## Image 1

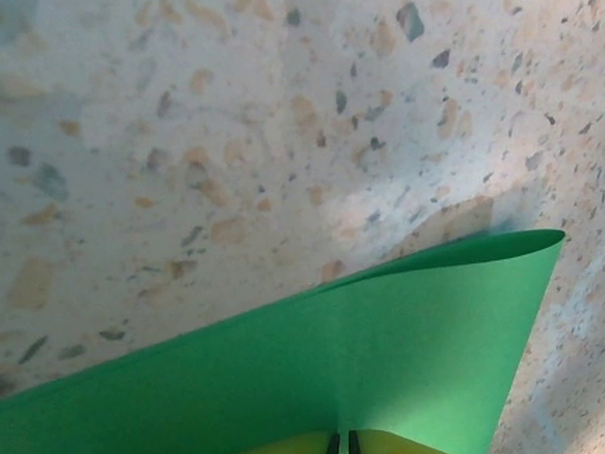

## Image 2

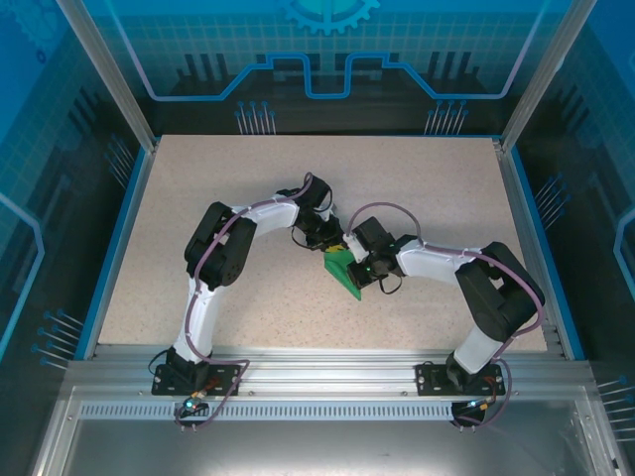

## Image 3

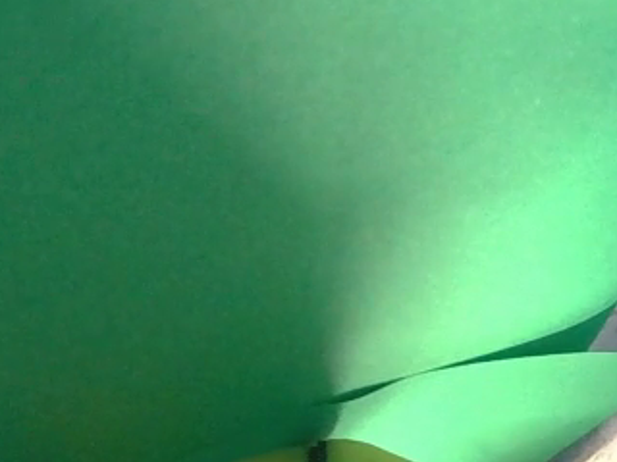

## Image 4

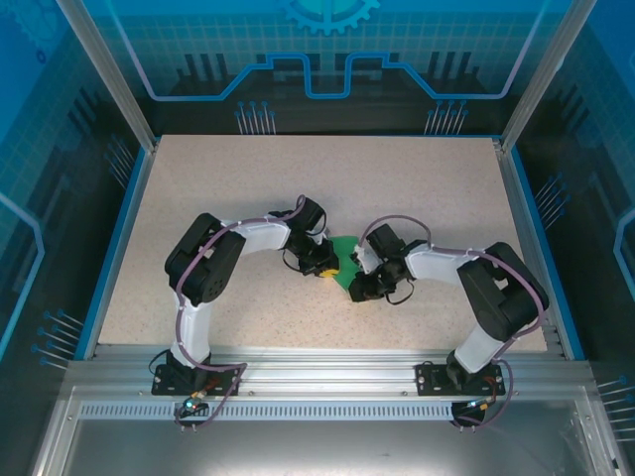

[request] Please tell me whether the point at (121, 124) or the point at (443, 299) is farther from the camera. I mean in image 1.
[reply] The point at (443, 299).
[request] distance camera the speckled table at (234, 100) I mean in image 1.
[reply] 2.2 inches.
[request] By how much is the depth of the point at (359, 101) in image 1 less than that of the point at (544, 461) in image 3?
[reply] 3.9 inches.
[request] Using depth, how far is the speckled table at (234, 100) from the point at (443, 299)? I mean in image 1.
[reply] 2.0 inches.
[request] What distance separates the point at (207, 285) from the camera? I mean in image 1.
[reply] 2.5 inches.
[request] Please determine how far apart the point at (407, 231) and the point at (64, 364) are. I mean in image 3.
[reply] 1.4 inches.
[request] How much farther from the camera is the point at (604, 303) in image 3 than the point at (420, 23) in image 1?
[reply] 2.5 inches.
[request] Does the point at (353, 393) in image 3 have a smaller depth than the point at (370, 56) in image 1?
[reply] No.
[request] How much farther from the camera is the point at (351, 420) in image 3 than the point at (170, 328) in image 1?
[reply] 1.2 inches.
